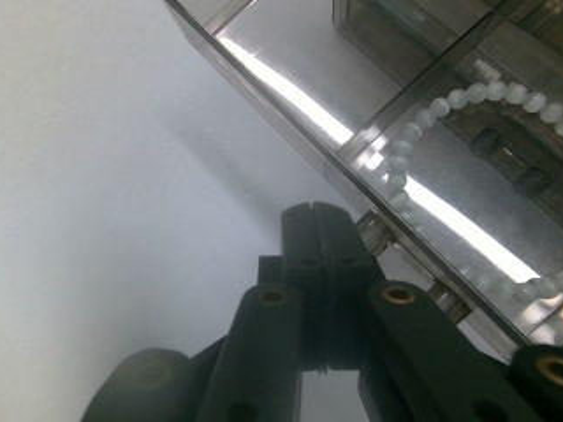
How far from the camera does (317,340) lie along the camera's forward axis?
0.258ft

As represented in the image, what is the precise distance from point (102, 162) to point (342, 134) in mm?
132

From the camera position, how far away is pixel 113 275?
19.6cm

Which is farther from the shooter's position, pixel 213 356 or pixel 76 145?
pixel 76 145

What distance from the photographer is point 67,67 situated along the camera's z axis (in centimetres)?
23.2

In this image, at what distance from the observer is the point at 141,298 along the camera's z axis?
19.1 centimetres

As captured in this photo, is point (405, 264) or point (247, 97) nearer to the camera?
point (405, 264)

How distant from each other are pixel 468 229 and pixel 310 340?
0.420 ft

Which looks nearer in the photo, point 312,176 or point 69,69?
point 312,176

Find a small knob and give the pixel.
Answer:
[373, 234]

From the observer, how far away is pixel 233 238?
0.629ft

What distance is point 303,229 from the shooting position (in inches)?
3.70

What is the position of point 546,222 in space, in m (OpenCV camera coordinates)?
(0.120, 0.005, 0.172)

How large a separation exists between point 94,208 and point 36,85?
3.72 inches

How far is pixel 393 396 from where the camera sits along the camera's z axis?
0.06 meters

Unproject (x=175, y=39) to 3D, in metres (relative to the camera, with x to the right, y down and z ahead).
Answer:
(-0.063, -0.102, 0.227)

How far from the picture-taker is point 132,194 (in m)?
0.20

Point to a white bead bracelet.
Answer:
(512,167)

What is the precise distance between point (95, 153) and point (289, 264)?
178 mm
